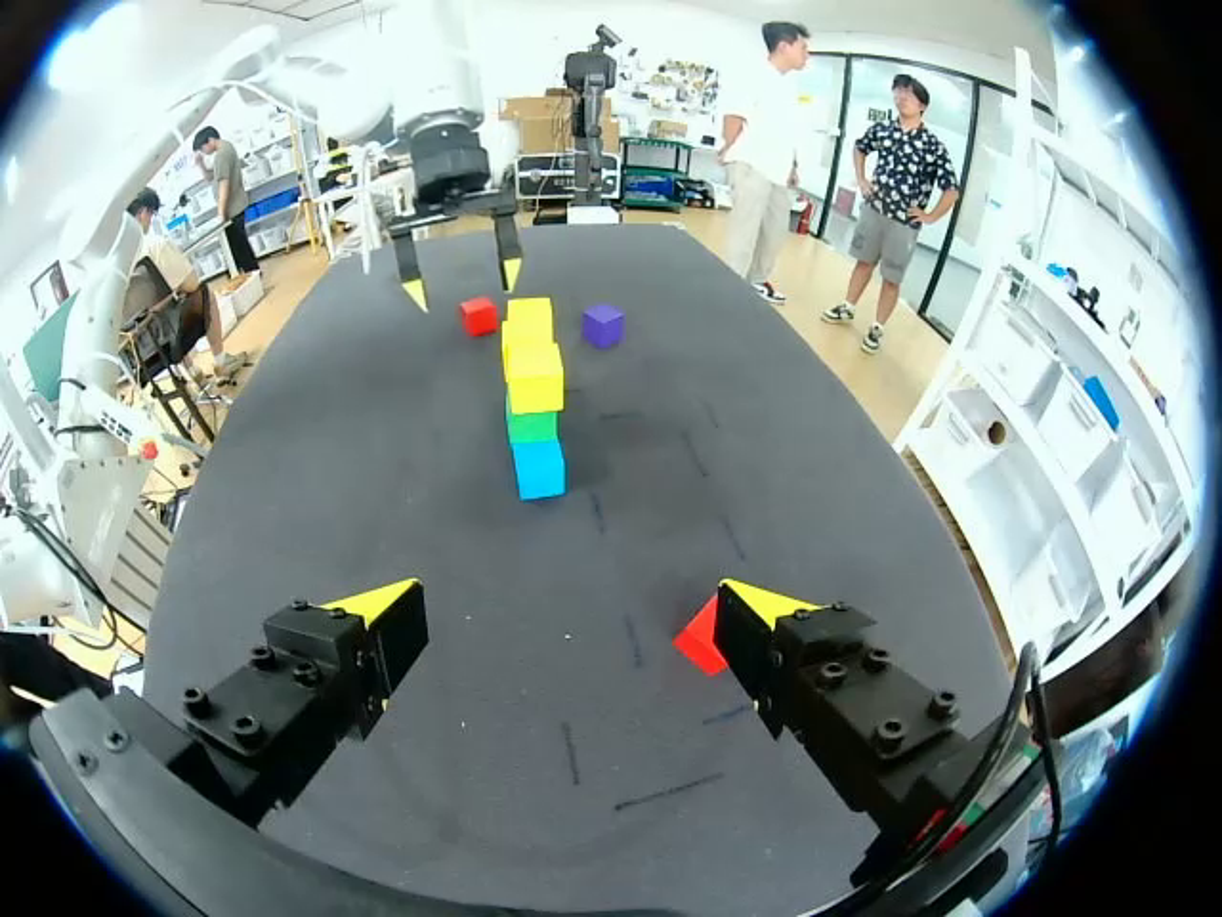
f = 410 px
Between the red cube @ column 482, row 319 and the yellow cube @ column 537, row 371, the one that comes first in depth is the yellow cube.
